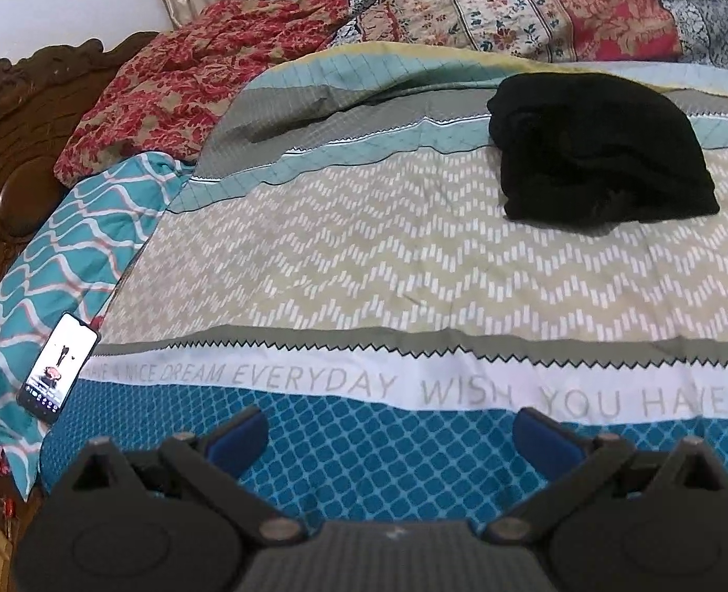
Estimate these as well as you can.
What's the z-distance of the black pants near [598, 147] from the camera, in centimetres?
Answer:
About 27.0 centimetres from the camera.
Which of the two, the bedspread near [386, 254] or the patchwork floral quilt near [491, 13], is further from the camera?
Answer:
the patchwork floral quilt
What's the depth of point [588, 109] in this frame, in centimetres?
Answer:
About 29.9 centimetres.
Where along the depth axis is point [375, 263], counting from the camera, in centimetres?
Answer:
The camera is 33.4 centimetres from point [375, 263].
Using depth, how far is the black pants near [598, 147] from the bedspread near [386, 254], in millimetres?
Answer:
It comes to 211 millimetres.
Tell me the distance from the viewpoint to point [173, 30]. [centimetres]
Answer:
Approximately 90.2 centimetres.
